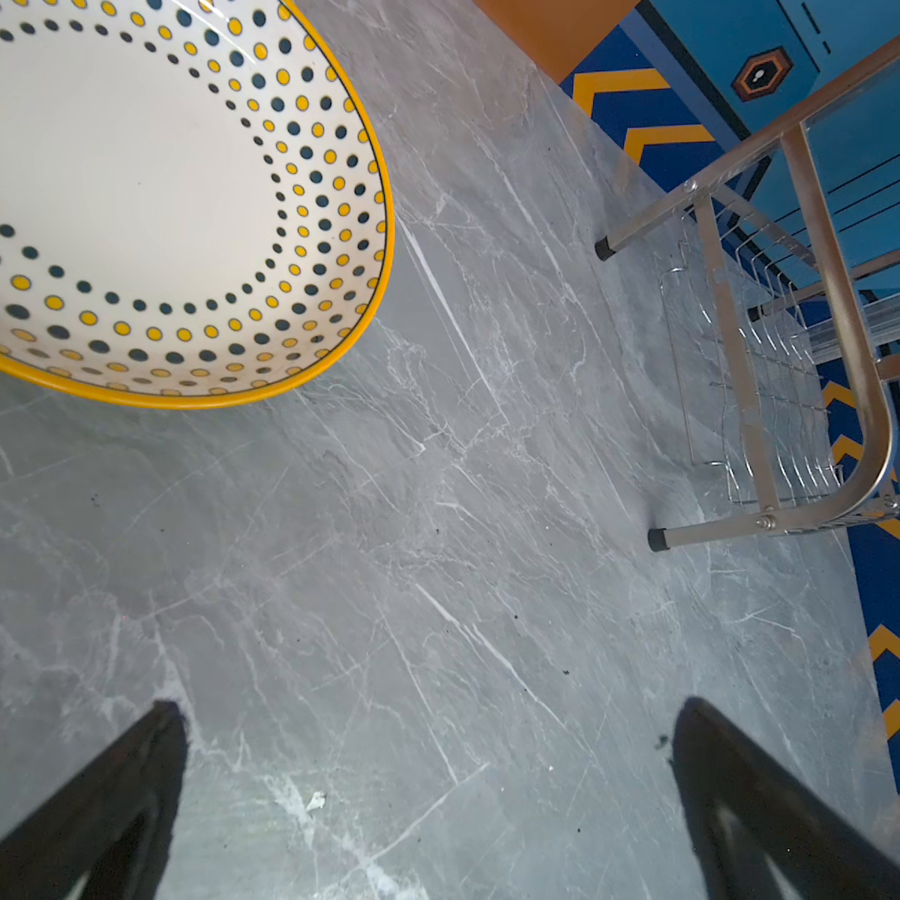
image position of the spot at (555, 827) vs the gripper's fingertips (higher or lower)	lower
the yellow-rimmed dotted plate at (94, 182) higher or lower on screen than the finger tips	higher
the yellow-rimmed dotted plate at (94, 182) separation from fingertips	21.9 cm
